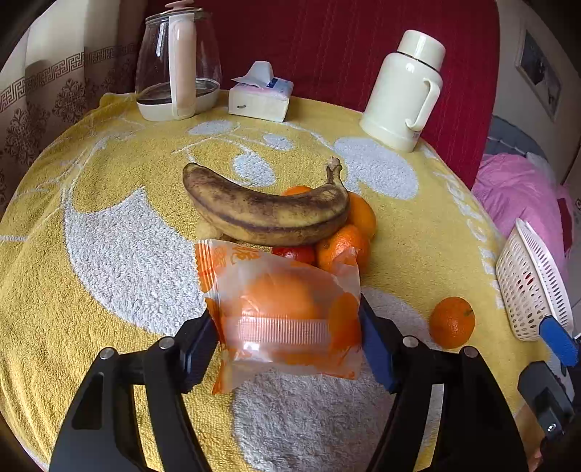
Q: Tell me whether pixel <387, 380> is closer to the camera than pixel <251, 334>.
A: yes
Q: In this photo, does pixel <204, 394> lie less than 3.8 cm from the point the shot was taken from?
A: no
Q: Say whether pixel <348, 262> sits closer to the lens than pixel <258, 178> does.
A: yes
Q: Camera distance of pixel <345, 131>, in centimetres? Number only.
A: 34.4
Q: Could you work out the distance between pixel <348, 262> and pixel <258, 178>, in centimetres? Number only.
A: 13.6
Q: does pixel <260, 304> exceed 5 cm in distance from the camera
A: yes
Q: What's the straight distance from pixel <345, 131> over to pixel <260, 304>, in centimetres? Number only.
A: 35.0
Q: Calculate the distance from pixel <251, 334> to pixel <204, 394>. (in centimetres) Number only.
A: 5.3
